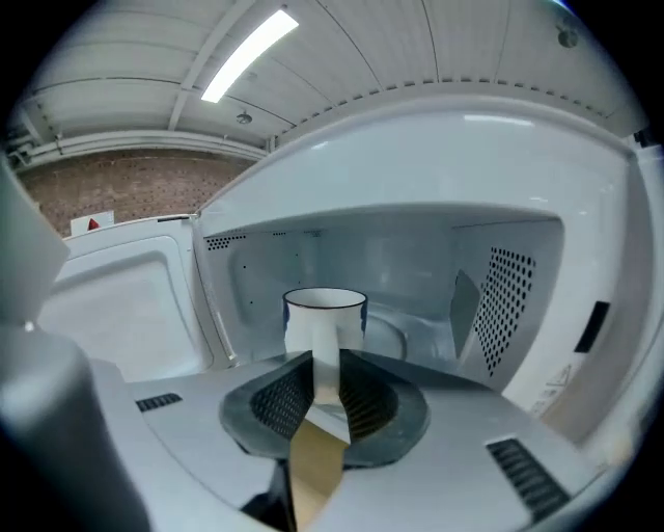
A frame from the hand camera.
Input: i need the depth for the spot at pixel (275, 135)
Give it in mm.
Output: The camera is 2401 mm from the spot at pixel (275, 135).
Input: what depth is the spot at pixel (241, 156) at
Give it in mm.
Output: Close to 2357 mm.
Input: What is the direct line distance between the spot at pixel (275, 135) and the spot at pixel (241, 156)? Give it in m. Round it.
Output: The distance is about 0.77 m.
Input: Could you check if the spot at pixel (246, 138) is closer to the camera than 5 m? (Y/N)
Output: Y
